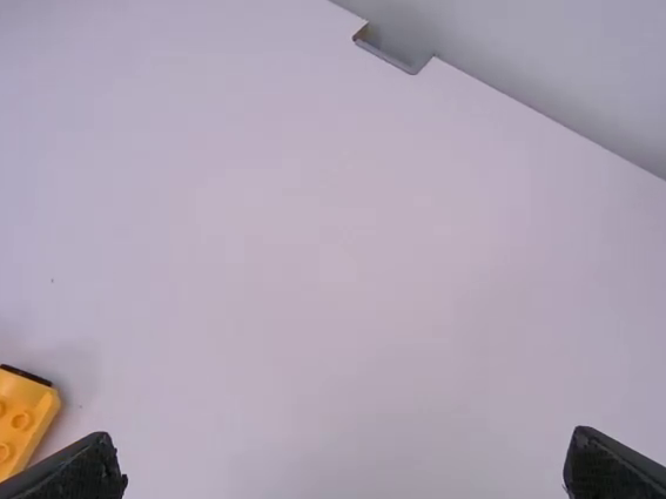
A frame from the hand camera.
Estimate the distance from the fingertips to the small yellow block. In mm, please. 217
